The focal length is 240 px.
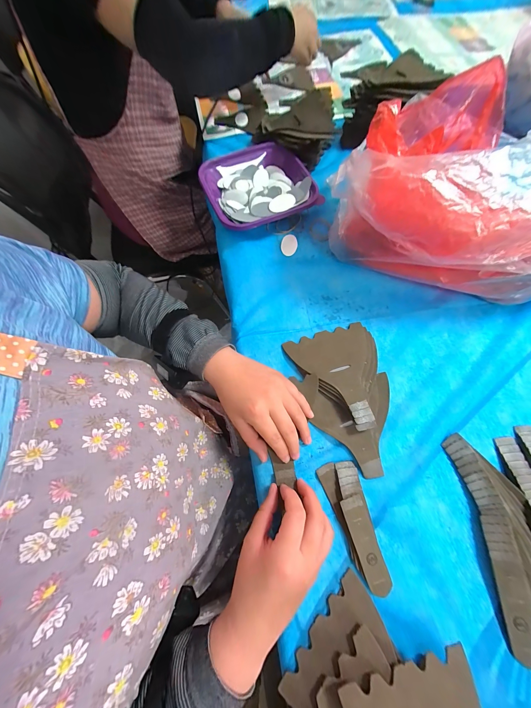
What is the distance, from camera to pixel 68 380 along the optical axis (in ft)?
0.660

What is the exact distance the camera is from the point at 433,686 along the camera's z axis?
214 millimetres

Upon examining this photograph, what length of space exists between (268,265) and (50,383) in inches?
13.11

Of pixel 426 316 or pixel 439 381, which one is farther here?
pixel 426 316

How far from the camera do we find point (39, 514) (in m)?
0.156

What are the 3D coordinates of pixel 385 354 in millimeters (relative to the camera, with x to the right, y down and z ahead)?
(178, 1, 359)

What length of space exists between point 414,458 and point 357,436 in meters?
0.076

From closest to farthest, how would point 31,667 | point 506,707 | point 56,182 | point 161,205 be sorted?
point 31,667, point 506,707, point 161,205, point 56,182

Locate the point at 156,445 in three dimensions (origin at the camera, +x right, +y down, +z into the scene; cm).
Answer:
(-10.6, 8.9, 23.5)

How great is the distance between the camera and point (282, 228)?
0.453 m

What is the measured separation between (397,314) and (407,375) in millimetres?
99

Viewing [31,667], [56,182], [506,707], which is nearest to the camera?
[31,667]

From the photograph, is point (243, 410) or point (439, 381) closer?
point (243, 410)

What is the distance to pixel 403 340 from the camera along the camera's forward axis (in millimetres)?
368

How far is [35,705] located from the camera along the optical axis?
13.0 cm

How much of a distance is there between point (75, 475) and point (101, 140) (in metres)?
0.744

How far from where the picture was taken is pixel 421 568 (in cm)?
26.7

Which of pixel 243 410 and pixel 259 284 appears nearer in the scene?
pixel 243 410

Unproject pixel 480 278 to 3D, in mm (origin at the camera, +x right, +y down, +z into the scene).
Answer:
(298, -104, 333)

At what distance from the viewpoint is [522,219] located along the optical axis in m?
0.266

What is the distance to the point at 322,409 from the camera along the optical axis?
0.327 m

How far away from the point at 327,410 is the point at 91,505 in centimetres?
26.1

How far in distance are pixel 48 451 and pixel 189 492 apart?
15.2 centimetres
